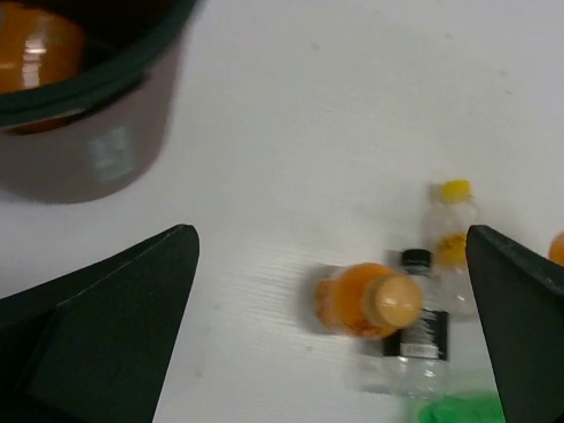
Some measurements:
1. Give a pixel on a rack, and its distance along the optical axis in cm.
I can't find the rack in this picture.
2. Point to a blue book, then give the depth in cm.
I can't answer that: there isn't a blue book in the photo.
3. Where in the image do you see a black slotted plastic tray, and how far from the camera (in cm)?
This photo doesn't show any black slotted plastic tray.
